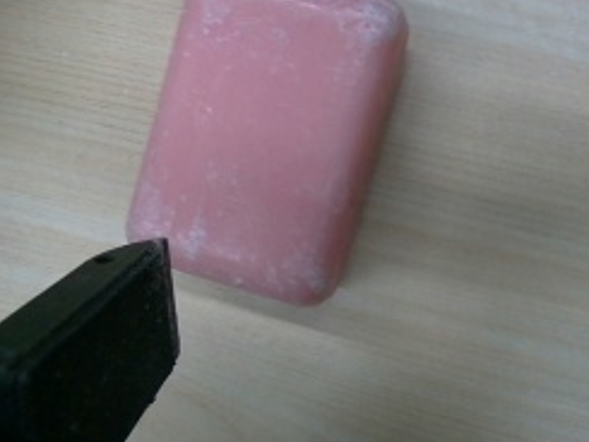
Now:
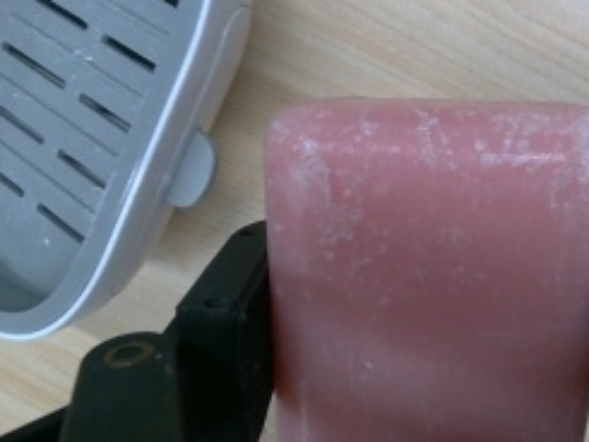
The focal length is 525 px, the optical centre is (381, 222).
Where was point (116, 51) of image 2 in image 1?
out of view
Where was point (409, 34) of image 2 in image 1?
out of view
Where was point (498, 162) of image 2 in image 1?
moved
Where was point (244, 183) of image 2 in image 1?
out of view
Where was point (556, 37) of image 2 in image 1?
out of view
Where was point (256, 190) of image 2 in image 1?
out of view
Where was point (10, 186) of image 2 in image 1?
out of view
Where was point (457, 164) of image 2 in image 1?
moved
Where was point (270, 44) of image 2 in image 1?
out of view
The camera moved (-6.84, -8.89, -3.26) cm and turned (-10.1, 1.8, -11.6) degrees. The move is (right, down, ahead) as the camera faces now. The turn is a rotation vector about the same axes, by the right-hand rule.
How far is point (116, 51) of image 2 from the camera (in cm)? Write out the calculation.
Match in image 1: out of view, so can't triangulate
Estimated depth ≈ 13.1 cm
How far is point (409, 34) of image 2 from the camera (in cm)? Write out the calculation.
Match in image 1: out of view, so can't triangulate
Estimated depth ≈ 15.9 cm
